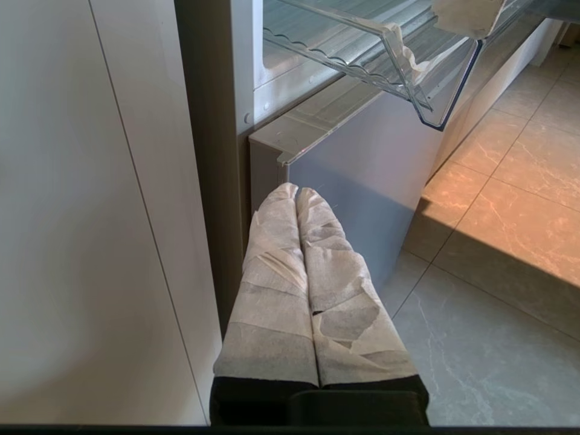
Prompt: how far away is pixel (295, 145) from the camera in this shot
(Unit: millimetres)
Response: 387 mm

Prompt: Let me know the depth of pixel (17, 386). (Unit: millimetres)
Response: 328 mm

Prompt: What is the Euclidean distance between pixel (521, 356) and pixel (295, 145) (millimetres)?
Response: 1081 mm

